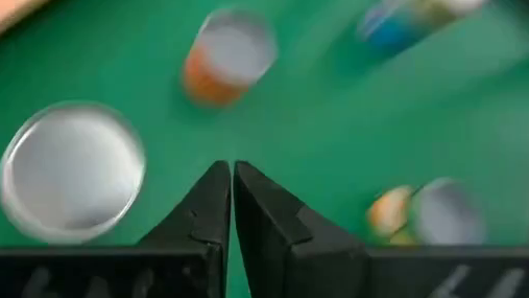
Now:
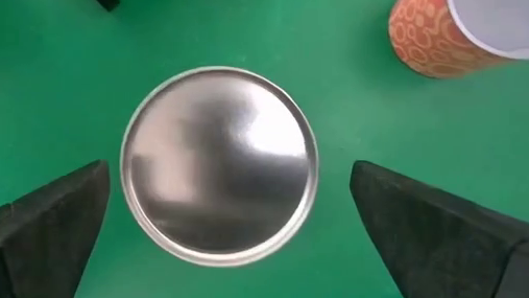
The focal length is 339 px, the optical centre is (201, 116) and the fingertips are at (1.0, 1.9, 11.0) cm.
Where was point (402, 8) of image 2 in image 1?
[187, 66]
